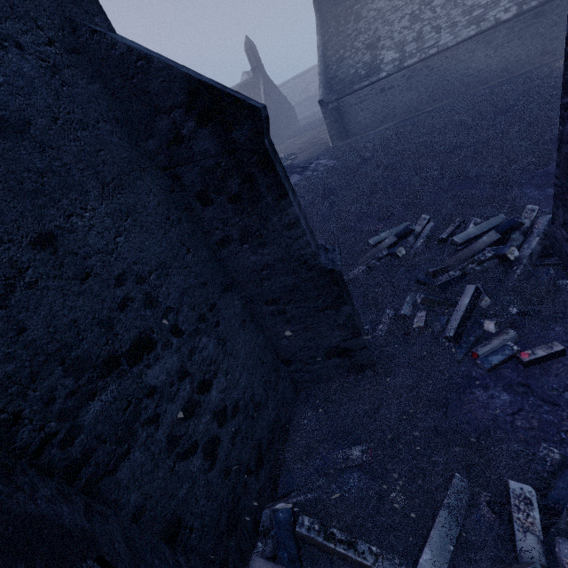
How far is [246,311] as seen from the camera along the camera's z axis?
3629 mm

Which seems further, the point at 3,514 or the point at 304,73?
the point at 304,73

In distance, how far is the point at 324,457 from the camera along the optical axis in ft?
12.4

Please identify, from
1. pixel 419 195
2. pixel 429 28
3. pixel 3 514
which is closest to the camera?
pixel 3 514

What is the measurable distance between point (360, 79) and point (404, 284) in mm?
20351

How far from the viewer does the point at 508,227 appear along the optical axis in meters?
5.27

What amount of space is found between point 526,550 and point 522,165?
29.4ft

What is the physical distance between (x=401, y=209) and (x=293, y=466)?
23.3 feet

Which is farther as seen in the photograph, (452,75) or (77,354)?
(452,75)

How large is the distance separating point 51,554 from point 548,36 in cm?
2648

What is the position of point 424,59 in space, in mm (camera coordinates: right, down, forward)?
(8900, -14178, 17969)

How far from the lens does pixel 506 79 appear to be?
17.0 meters

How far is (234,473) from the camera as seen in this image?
3033mm

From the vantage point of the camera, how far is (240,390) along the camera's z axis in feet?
10.8

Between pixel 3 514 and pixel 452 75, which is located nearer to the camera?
pixel 3 514

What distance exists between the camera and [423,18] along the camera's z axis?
18.3m

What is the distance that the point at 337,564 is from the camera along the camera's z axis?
2.79m

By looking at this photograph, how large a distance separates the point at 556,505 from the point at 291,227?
3.43 metres

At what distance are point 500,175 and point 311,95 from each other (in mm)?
81487

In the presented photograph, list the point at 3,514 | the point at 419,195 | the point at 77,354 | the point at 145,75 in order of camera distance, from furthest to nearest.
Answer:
the point at 419,195 > the point at 145,75 > the point at 77,354 > the point at 3,514

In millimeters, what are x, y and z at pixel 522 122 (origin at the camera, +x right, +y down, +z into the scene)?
(8076, -5489, 9625)

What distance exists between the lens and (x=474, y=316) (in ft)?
15.0

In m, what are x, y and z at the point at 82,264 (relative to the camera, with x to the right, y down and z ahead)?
(-1.43, -0.14, 2.01)
